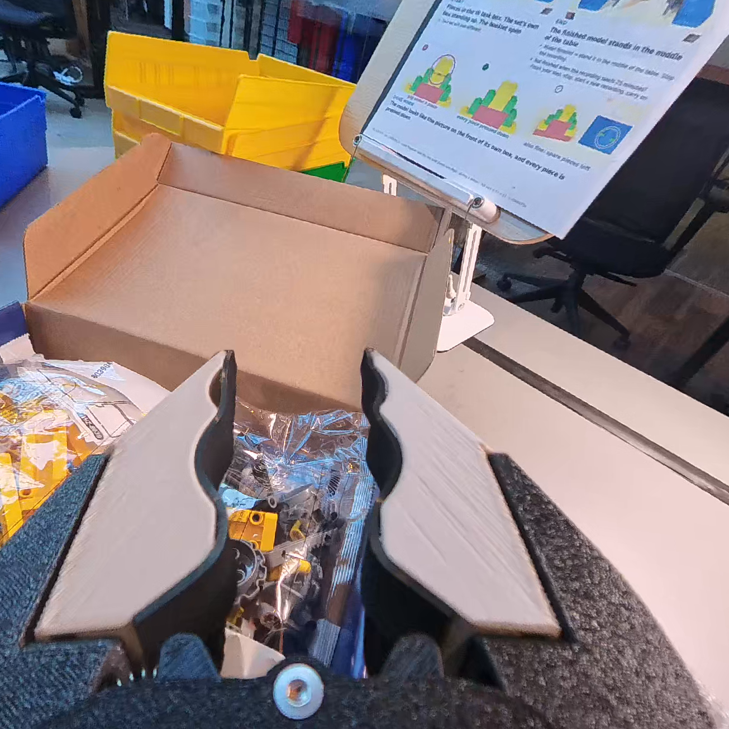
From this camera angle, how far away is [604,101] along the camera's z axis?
42.8 centimetres

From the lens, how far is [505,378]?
543 millimetres

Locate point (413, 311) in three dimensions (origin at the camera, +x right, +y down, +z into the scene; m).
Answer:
(0.041, -0.046, 0.433)

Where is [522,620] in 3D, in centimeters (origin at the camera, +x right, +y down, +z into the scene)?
(2.1, 3.6, 6.4)

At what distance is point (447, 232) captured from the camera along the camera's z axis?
458 mm

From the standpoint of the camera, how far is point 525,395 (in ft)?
1.722

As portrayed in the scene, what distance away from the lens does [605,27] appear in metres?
0.439

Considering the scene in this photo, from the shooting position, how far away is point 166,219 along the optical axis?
1.497 ft

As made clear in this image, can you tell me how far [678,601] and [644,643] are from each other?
1.237 ft

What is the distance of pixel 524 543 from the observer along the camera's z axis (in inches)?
3.00

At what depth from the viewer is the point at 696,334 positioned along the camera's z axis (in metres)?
2.710

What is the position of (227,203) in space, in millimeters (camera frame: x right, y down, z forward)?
(-156, -176, 497)

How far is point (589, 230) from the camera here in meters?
2.107

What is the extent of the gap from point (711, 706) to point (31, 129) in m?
0.905

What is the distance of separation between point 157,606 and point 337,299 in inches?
14.94
